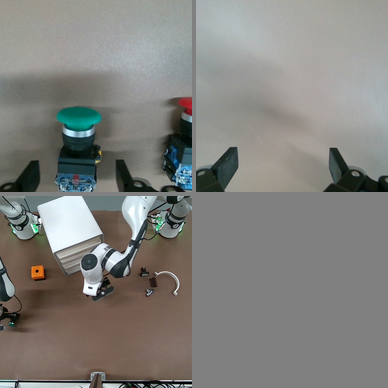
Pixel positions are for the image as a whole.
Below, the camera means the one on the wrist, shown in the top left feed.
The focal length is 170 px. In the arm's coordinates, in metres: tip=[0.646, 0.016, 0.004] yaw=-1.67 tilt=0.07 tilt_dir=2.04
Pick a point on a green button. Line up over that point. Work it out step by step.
Green button: pixel (78, 150)
Spot straight below the gripper: (77, 166)
Error right in the image ≈ 0.004 m
Error up in the image ≈ 0.023 m
Image right, in the arm's axes = (cos(yaw), sin(yaw)) = (cos(-1.67), sin(-1.67)) = (-0.099, -0.995)
Image up, in the arm's axes = (-sin(yaw), cos(yaw)) = (0.995, -0.099)
Move = error right · image right + error up · image up = 0.004 · (-0.099, -0.995) + 0.023 · (0.995, -0.099) = (0.022, -0.006) m
Goal = tip + move = (0.646, 0.016) + (0.022, -0.006) = (0.668, 0.010) m
Length of the move = √(0.022² + (-0.006)²) = 0.023 m
Lined up before the move (within 0.02 m)? 0.023 ≥ 0.02, so no
